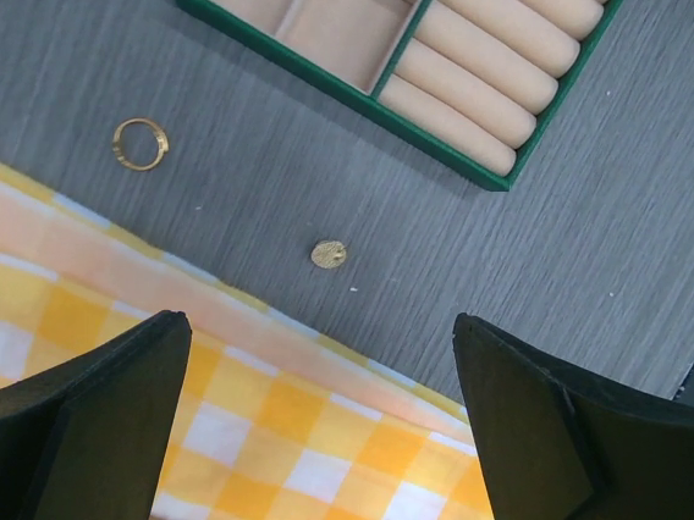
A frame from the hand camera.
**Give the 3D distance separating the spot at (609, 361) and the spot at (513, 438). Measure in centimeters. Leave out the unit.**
16.4

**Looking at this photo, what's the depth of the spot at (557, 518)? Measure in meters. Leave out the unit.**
0.084

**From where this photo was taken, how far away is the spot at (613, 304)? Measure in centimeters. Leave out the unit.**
23.4

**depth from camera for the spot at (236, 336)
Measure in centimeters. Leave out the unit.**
21.4

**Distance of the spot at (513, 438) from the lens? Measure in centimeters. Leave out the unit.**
10.4

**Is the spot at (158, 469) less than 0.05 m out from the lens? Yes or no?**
no

